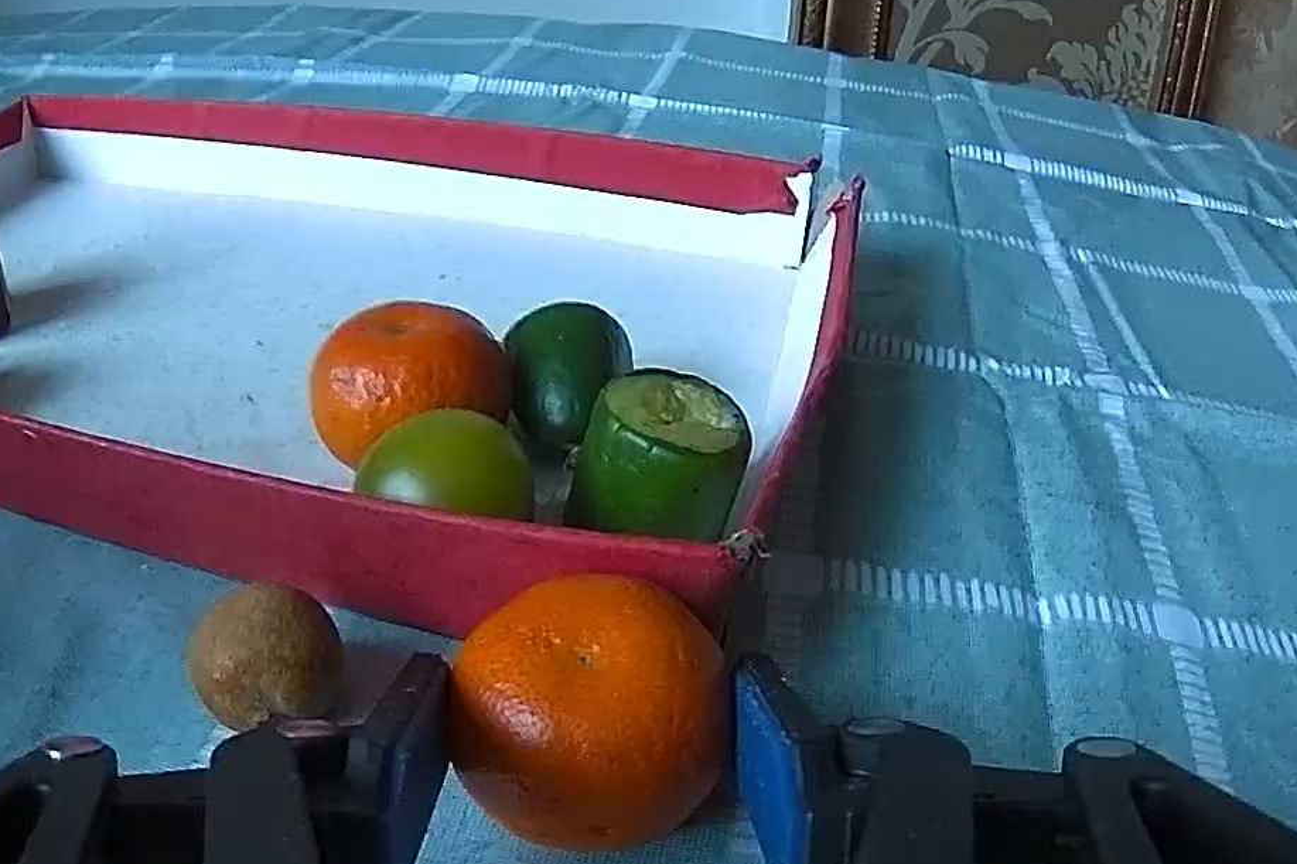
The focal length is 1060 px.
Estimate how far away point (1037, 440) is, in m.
0.268
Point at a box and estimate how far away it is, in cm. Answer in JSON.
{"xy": [187, 250], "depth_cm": 33.1}
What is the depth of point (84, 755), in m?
0.085
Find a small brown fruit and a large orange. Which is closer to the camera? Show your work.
Small brown fruit: pixel (265, 646), depth ~ 16.8 cm
Large orange: pixel (587, 692), depth ~ 14.6 cm
Compare the depths: 14.6 < 16.8
Closer to the camera: large orange
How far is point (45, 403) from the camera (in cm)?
25.8
